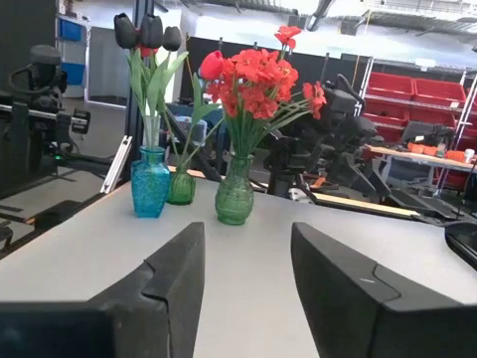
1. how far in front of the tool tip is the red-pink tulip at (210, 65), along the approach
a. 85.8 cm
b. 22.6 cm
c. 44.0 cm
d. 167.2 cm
c
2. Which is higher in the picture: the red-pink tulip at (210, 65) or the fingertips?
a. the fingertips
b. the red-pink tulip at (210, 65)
b
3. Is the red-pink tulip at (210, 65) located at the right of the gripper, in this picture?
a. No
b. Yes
a
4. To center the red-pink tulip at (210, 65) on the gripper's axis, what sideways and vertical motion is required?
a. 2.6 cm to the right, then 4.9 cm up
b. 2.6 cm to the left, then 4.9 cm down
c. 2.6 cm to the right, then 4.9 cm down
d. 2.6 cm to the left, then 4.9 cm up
d
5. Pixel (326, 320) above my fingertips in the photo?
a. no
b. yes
a
